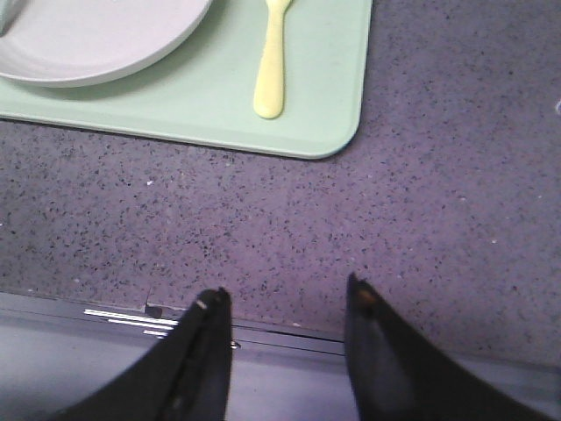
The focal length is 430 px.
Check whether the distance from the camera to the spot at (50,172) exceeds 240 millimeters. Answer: Yes.
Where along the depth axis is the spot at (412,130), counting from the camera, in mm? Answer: The spot at (412,130) is at a depth of 316 millimeters.
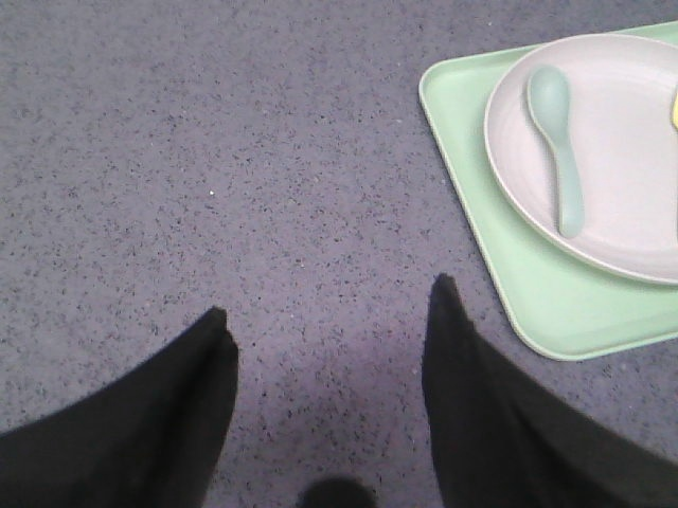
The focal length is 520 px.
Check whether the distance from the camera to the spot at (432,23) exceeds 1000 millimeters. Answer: No.
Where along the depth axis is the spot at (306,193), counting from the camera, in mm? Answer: The spot at (306,193) is at a depth of 396 millimeters.
